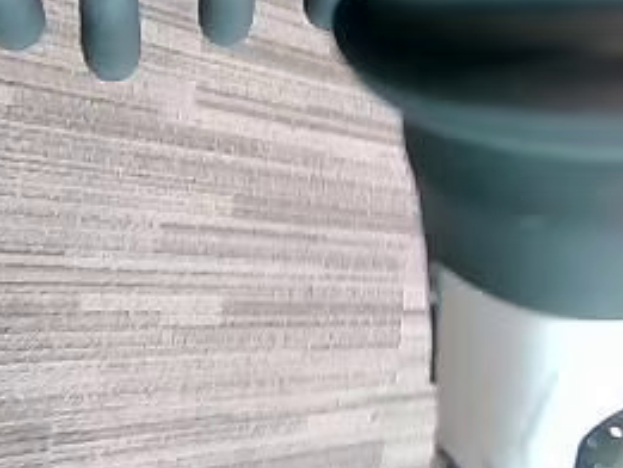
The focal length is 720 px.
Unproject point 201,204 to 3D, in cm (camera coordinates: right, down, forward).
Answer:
(-12.0, -3.3, 77.1)

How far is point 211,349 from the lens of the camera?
794mm

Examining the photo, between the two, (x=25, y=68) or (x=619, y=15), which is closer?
(x=619, y=15)

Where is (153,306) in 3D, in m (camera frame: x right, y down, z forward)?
(-0.165, 0.075, 0.740)

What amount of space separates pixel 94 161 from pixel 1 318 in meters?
0.170

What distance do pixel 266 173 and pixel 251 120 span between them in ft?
0.206

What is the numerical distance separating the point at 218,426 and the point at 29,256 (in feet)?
0.959

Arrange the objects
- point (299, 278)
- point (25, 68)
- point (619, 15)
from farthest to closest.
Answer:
point (299, 278) → point (25, 68) → point (619, 15)

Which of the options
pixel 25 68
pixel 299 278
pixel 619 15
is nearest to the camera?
pixel 619 15

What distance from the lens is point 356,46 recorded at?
0.066 m

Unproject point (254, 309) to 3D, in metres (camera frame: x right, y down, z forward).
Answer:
(-0.068, 0.085, 0.829)

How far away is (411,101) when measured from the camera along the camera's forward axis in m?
0.064

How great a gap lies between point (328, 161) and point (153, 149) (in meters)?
0.245

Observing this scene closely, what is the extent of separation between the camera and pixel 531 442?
9.6 cm

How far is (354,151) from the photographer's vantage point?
921 mm

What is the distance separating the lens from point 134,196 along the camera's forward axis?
28.25 inches

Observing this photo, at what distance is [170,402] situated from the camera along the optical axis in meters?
0.762

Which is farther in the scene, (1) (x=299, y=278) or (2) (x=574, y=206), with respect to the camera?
(1) (x=299, y=278)

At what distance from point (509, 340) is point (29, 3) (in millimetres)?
129

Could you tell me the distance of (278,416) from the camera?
862 millimetres

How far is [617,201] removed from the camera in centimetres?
6.9

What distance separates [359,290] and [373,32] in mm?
884

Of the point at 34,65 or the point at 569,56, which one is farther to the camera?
the point at 34,65
